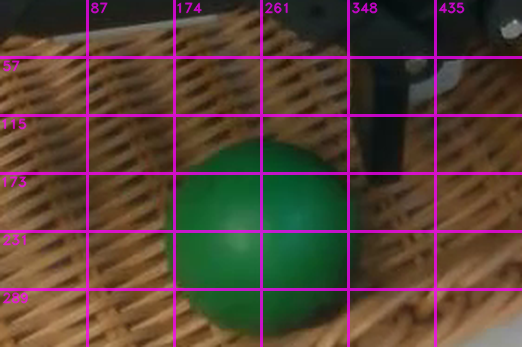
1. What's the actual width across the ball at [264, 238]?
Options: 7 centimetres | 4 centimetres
4 centimetres
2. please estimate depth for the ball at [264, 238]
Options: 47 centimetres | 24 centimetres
24 centimetres
